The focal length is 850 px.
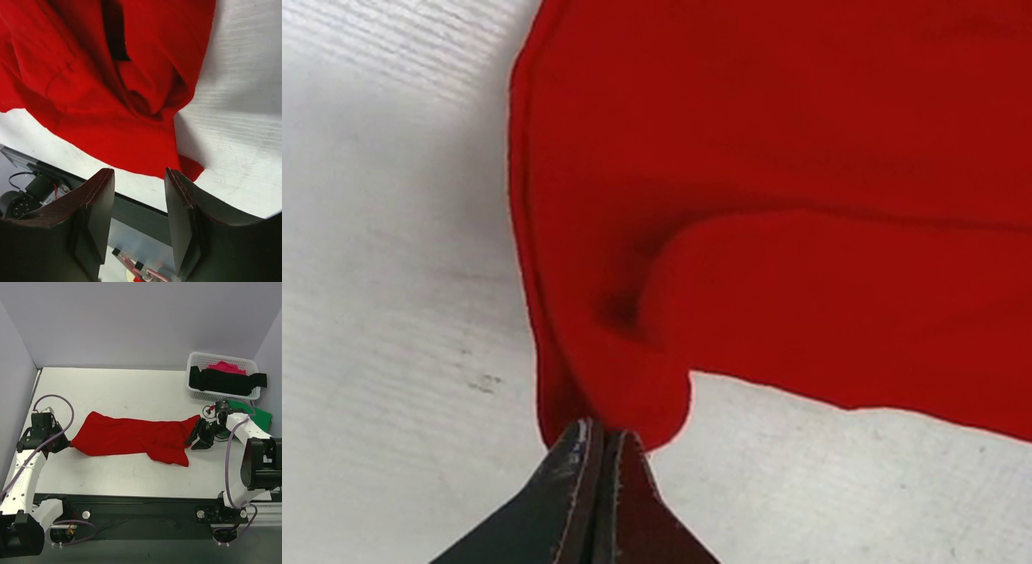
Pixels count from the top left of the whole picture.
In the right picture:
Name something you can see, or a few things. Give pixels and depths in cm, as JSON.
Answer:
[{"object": "red t-shirt", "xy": [895, 151], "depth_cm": 27.8}]

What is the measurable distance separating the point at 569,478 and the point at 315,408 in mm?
158

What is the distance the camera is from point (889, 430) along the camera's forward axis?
31.2 centimetres

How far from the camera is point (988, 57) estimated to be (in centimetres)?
28.3

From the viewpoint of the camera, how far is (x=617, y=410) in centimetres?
26.3

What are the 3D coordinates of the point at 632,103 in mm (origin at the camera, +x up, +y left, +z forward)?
(51, 7, 247)

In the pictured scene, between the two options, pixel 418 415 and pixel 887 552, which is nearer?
pixel 418 415

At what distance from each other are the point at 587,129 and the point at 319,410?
113mm

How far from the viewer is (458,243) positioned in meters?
0.24

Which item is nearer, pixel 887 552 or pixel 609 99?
pixel 609 99

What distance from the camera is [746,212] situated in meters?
0.26

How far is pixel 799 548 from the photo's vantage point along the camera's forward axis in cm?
31.2

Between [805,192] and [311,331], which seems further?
[805,192]

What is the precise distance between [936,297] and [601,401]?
0.12 meters

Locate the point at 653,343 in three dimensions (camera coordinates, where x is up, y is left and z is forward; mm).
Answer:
(-20, 1, 265)

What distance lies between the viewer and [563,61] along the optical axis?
238 millimetres

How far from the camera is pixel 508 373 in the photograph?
0.850 ft

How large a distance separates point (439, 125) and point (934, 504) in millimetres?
233
